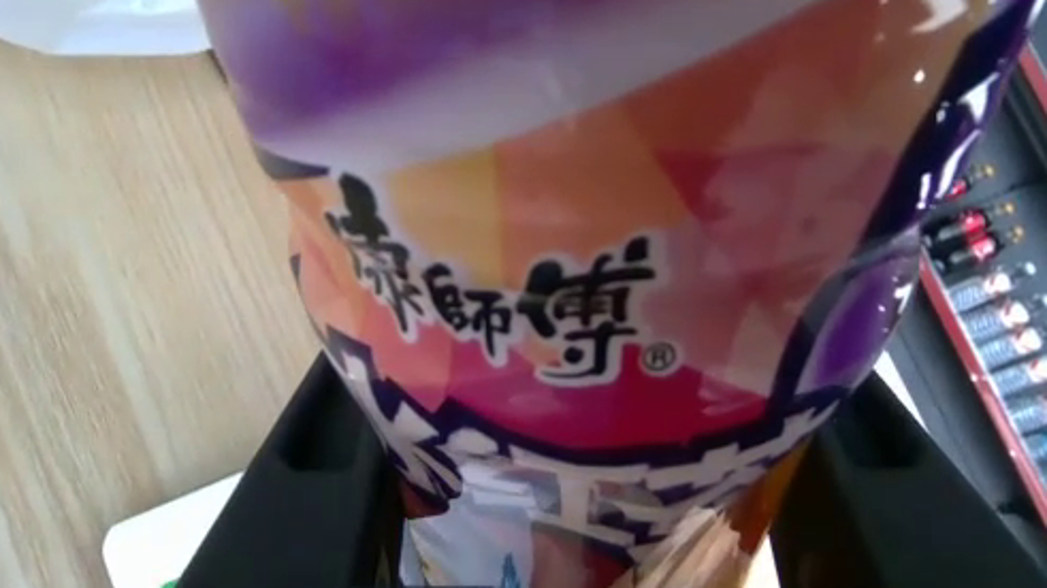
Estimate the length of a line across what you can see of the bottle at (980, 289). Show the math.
Physical span: about 21.7 cm
Edge pixels: (949, 301), (1035, 269)
Span in the image = sqrt((1035 - 949)^2 + (301 - 269)^2) = 92 px
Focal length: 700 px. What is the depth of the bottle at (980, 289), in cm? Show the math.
Distance = focal length * physical span / span in the image = 700 * 21.7 / 92 = 165.1 cm
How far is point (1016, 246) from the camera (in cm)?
171.1
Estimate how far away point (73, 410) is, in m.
0.140
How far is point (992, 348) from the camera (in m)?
1.680
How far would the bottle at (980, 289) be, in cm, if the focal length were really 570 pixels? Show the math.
Distance = focal length * physical span / span in the image = 570 * 21.7 / 92 = 134.4 cm
